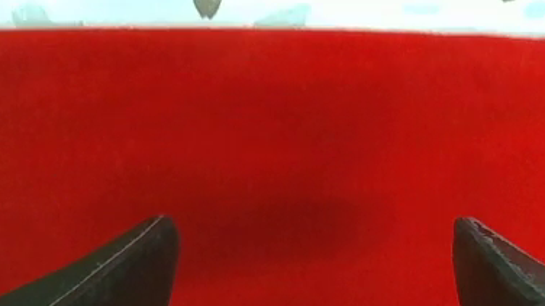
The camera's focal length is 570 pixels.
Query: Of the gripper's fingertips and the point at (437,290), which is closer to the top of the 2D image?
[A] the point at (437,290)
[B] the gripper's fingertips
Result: B
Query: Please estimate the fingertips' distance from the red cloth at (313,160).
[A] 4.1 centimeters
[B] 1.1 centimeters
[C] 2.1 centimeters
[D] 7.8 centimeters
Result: A
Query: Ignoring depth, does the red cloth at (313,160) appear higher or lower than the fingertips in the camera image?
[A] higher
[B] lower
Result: A
